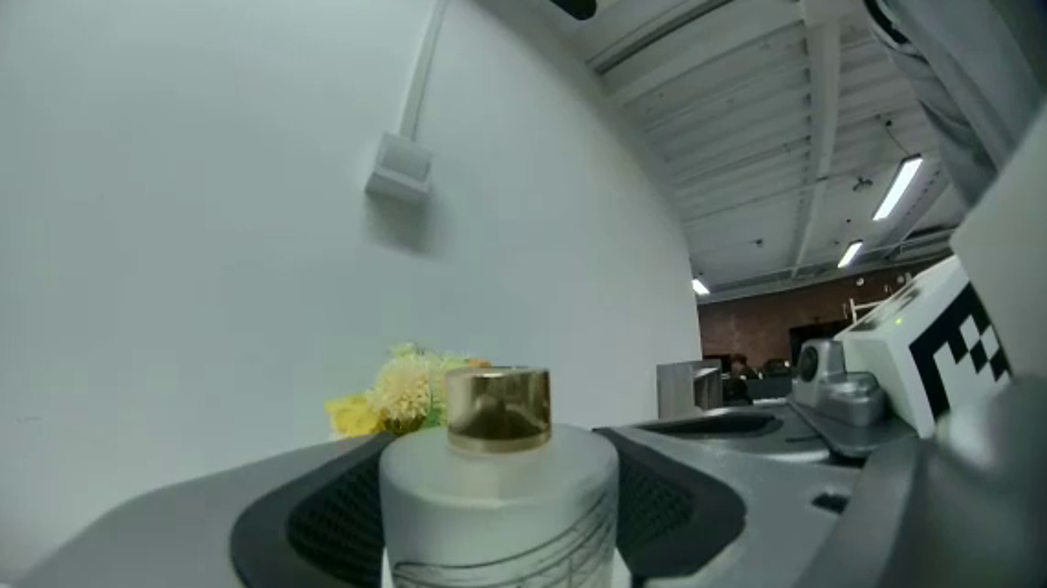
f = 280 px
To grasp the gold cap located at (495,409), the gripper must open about 1.4 inches.
